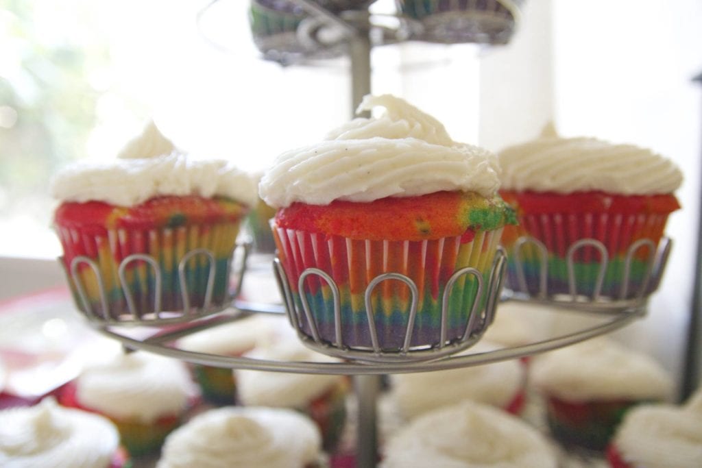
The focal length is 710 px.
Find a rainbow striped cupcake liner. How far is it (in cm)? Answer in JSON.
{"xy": [389, 292], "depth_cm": 20.7}
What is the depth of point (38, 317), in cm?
46.4
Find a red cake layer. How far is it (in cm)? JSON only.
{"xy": [400, 216], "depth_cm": 20.0}
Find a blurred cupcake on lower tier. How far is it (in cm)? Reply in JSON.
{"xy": [595, 389], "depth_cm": 35.6}
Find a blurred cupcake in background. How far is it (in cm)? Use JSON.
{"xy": [150, 227], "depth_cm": 24.9}
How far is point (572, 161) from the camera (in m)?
0.259
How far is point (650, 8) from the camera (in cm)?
38.2
